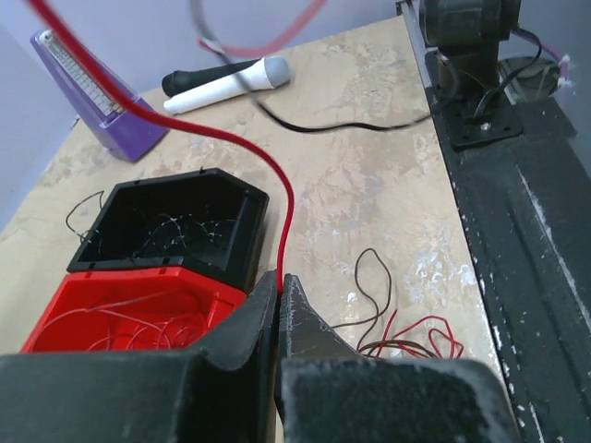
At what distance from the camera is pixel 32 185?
2.200ft

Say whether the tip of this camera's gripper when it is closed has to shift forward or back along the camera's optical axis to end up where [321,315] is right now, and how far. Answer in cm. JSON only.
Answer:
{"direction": "forward", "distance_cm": 18.0}

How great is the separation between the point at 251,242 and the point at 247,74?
34.2cm

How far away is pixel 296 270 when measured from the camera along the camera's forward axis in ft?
1.20

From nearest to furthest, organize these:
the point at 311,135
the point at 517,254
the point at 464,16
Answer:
the point at 517,254 → the point at 464,16 → the point at 311,135

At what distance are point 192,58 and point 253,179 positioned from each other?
405 millimetres

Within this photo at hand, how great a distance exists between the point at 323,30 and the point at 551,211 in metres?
0.52

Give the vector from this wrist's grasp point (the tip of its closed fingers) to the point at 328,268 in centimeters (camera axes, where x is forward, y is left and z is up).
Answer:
(20.8, -3.5, -1.9)

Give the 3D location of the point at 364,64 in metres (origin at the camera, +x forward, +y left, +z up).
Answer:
(0.555, -0.097, 0.249)

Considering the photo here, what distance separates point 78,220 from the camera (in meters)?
0.55

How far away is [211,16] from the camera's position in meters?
0.66

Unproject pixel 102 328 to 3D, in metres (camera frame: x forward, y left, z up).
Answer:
(0.374, 0.209, -0.108)

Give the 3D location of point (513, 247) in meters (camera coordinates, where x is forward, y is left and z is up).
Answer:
(0.305, -0.181, -0.020)

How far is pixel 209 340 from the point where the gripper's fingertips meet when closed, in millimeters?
67

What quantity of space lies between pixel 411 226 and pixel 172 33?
2.009 feet

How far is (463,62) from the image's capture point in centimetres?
37.8

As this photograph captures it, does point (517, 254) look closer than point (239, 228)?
Yes

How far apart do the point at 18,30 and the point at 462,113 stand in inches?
33.15

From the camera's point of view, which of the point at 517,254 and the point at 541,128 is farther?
the point at 541,128

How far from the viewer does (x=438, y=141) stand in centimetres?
41.0

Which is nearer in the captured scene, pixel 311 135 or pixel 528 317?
pixel 528 317

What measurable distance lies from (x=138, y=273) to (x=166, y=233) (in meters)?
0.13

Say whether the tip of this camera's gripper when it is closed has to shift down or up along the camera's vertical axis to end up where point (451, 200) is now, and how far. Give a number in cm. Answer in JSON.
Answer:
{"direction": "up", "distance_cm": 4.8}

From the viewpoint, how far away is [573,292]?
26.7 cm

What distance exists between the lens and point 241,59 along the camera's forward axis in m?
0.71

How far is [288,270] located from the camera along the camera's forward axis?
369 millimetres

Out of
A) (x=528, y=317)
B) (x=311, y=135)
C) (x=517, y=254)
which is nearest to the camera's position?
(x=528, y=317)
